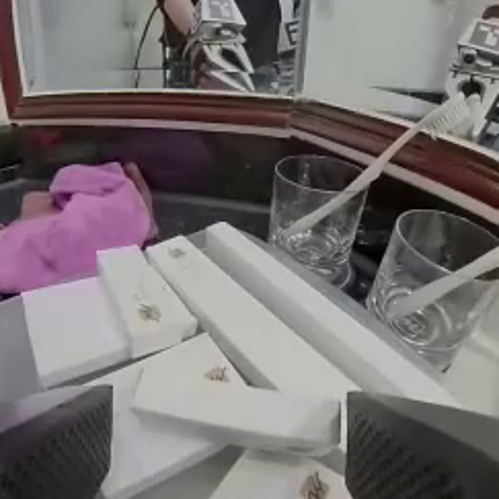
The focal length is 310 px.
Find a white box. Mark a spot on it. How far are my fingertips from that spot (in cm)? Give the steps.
Where the fingertips would meet: pixel (212, 381), depth ≈ 10.7 cm
White box: pixel (152, 315), depth ≈ 14.4 cm
Ahead = object depth - fingertip depth = 14.4 - 10.7 = 3.7 cm
Right of the fingertips ≈ -3.1 cm
Down from the fingertips ≈ -1.5 cm
Distance = sqrt(ahead^2 + right^2 + down^2) = sqrt(3.7^2 + (-3.1)^2 + (-1.5)^2) = 5.1 cm
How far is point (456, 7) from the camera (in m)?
0.951
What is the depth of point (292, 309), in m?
0.158
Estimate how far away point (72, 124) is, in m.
0.362
